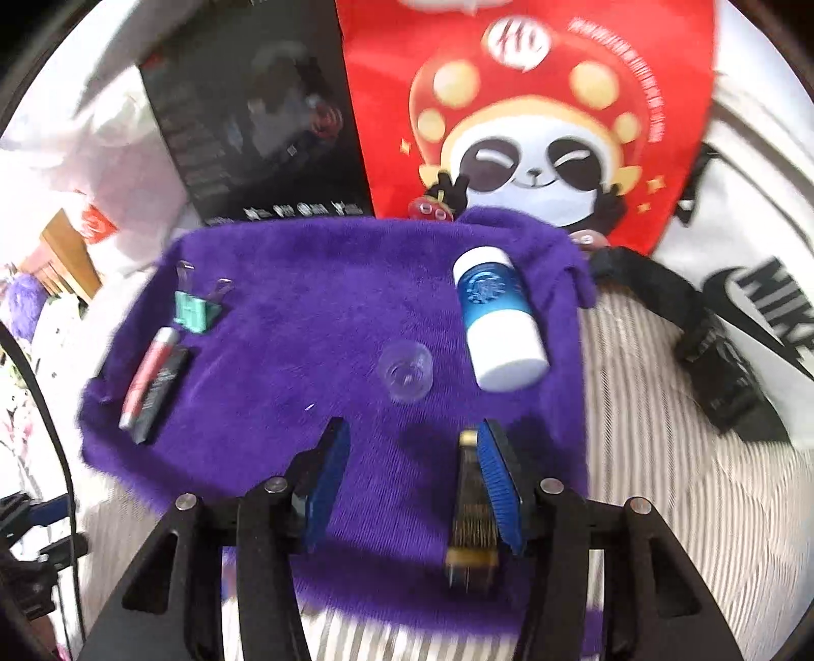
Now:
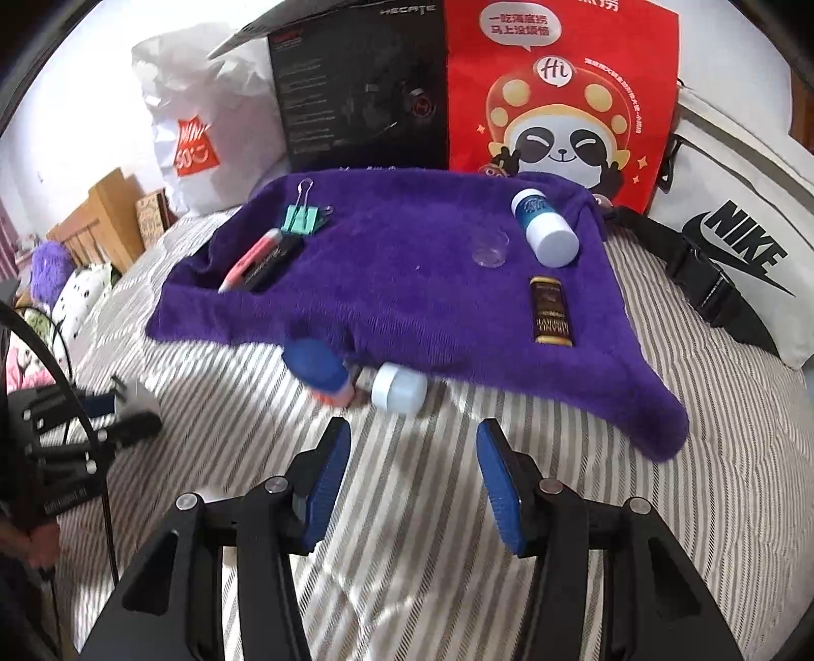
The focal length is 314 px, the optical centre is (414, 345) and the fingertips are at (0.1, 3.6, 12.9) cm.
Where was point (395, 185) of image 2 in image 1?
[299, 244]
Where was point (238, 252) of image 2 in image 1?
[134, 368]
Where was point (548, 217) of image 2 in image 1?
[501, 319]
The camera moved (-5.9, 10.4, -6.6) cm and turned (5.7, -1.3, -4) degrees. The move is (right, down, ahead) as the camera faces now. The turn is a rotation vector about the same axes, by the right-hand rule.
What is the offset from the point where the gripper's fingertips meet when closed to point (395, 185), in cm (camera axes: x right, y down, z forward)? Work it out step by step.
Match in image 1: (299, 244)
Lens distortion: too large to triangulate
Depth ≈ 28.7 cm
Right of the camera ≈ -1.9 cm
Down from the camera ≈ -16.2 cm
Offset = (right, down, depth) - fingertips = (-1.9, -16.2, 28.7) - (0.1, 3.6, 12.9) = (-2.0, -19.8, 15.8) cm
Would closing now pinch that exact spot? no
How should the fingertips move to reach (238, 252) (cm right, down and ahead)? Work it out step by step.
Match in image 1: (134, 368)
Lens distortion: too large to triangulate
Depth ≈ 25.2 cm
Right of the camera ≈ -16.5 cm
Down from the camera ≈ -8.7 cm
Offset = (right, down, depth) - fingertips = (-16.5, -8.7, 25.2) - (0.1, 3.6, 12.9) = (-16.6, -12.3, 12.3) cm
Would closing now pinch that exact spot? no
